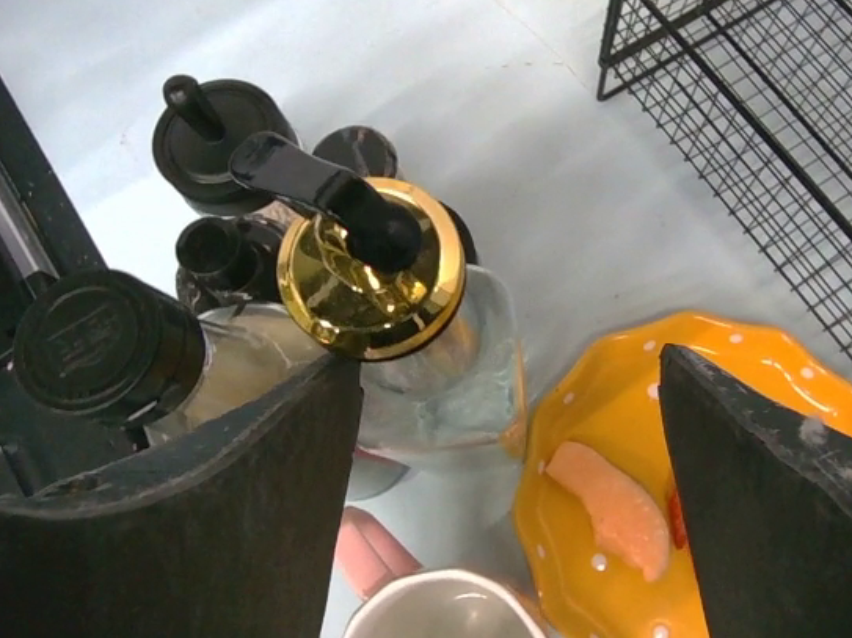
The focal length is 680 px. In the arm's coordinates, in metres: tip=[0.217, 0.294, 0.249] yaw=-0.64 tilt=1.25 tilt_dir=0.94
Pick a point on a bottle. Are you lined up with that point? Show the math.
Bottle: at (382, 292)
Going straight down, the gripper lands at: (525, 464)
Offset right in the image ≈ -0.022 m
Offset up in the image ≈ 0.005 m
Image right, in the arm's axes = (cos(yaw), sin(yaw)) = (cos(-0.64), sin(-0.64)) = (0.802, -0.597)
Image up, in the arm's axes = (-sin(yaw), cos(yaw)) = (0.597, 0.802)
Move = offset right · image right + offset up · image up = -0.022 · (0.802, -0.597) + 0.005 · (0.597, 0.802) = (-0.015, 0.017) m
Target = tip + move = (0.217, 0.294) + (-0.015, 0.017) = (0.202, 0.311) m
Length of the move = √((-0.015)² + 0.017²) = 0.023 m
Lined up (within 0.02 m)? 0.023 ≥ 0.02, so no
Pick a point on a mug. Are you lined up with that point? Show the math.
Mug: at (433, 613)
Going straight down, the gripper lands at: (525, 464)
Offset right in the image ≈ -0.036 m
Offset up in the image ≈ -0.064 m
Image right, in the arm's axes = (cos(yaw), sin(yaw)) = (cos(-0.64), sin(-0.64)) = (0.802, -0.597)
Image up, in the arm's axes = (-sin(yaw), cos(yaw)) = (0.597, 0.802)
Move = offset right · image right + offset up · image up = -0.036 · (0.802, -0.597) + (-0.064) · (0.597, 0.802) = (-0.067, -0.030) m
Target = tip + move = (0.217, 0.294) + (-0.067, -0.030) = (0.150, 0.264) m
Length of the move = √((-0.067)² + (-0.030)²) = 0.073 m
Lined up (within 0.02 m)? 0.073 ≥ 0.02, so no
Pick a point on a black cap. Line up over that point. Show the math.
Black cap: at (110, 339)
Going straight down, the gripper lands at: (525, 464)
Offset right in the image ≈ -0.081 m
Offset up in the image ≈ 0.000 m
Image right, in the arm's axes = (cos(yaw), sin(yaw)) = (cos(-0.64), sin(-0.64)) = (0.802, -0.597)
Image up, in the arm's axes = (-sin(yaw), cos(yaw)) = (0.597, 0.802)
Move = offset right · image right + offset up · image up = -0.081 · (0.802, -0.597) + 0.000 · (0.597, 0.802) = (-0.065, 0.048) m
Target = tip + move = (0.217, 0.294) + (-0.065, 0.048) = (0.152, 0.342) m
Length of the move = √((-0.065)² + 0.048²) = 0.081 m
Lined up before moving (within 0.02 m)? 0.081 ≥ 0.02, so no
